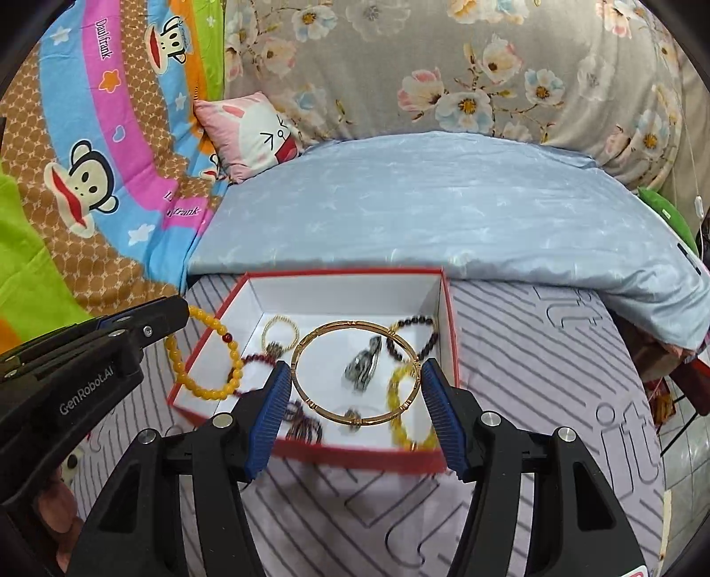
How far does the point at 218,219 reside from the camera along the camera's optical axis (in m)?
0.56

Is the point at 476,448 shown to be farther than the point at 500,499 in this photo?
Yes

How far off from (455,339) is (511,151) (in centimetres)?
88.4

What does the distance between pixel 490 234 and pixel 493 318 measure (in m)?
0.15

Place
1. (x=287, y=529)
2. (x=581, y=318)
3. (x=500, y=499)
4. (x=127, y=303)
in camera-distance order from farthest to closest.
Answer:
(x=127, y=303)
(x=581, y=318)
(x=287, y=529)
(x=500, y=499)

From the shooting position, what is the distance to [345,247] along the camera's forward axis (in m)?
0.38

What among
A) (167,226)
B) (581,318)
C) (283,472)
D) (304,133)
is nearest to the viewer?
(283,472)

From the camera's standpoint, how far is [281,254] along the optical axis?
1.284 feet

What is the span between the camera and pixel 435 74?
0.70 metres

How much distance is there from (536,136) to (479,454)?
1.17 meters

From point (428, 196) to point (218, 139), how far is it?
0.71 m

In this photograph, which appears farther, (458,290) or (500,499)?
(458,290)

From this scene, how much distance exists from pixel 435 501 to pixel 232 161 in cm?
96.7

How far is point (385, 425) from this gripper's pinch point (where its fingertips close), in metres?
0.12

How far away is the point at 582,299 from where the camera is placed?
28.8cm

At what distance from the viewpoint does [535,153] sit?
28.99 inches

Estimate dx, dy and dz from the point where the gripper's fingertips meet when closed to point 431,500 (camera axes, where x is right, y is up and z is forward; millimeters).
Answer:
(56, -117, 32)

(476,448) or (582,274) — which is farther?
(582,274)

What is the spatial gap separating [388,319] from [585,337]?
9.71 inches

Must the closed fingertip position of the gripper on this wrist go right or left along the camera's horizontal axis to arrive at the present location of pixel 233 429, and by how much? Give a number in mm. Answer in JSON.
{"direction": "left", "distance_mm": 38}

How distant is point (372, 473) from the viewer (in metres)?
0.19

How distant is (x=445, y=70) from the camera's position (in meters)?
0.67

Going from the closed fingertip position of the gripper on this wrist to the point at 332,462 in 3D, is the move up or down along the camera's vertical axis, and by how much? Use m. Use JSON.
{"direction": "down", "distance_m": 0.086}

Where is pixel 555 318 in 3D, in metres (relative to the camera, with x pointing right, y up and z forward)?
(0.241, -0.024, 0.270)

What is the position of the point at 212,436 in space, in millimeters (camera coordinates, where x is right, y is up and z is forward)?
(-42, -41, 66)

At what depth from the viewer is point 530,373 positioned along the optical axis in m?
0.23

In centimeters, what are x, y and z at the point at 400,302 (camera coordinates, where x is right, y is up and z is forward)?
(4.9, -0.5, 30.2)
